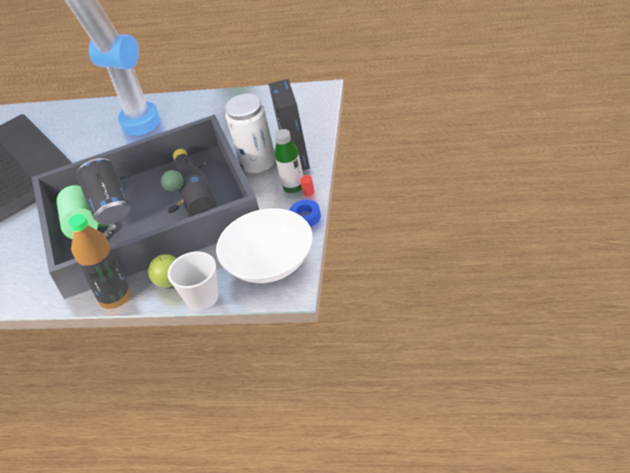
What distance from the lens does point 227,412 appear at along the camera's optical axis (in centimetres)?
206.5

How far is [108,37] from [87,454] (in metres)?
1.01

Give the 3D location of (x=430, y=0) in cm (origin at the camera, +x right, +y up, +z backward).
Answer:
(45.8, 93.7, -329.7)

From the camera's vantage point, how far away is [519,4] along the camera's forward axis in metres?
3.18

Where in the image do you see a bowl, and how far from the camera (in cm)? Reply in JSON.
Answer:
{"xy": [264, 245], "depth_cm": 156.5}

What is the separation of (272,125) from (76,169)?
0.43 m

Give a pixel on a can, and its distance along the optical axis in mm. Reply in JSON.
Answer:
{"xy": [103, 191], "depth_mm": 1566}

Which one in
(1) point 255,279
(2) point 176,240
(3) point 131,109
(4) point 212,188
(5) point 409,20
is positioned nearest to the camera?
(1) point 255,279

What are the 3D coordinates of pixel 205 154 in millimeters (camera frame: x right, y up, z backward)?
(-236, 178, -1794)

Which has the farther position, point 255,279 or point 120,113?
point 120,113

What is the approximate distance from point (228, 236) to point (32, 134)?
67.3cm

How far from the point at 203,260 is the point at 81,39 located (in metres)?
2.34

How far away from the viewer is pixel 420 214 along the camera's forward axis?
245.4cm

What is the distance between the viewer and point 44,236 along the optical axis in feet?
5.16

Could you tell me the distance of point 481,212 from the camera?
2422mm

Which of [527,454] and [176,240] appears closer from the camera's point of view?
[176,240]

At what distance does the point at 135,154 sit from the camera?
1.75 meters

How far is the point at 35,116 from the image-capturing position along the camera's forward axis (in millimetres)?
2006

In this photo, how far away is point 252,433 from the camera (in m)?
2.01
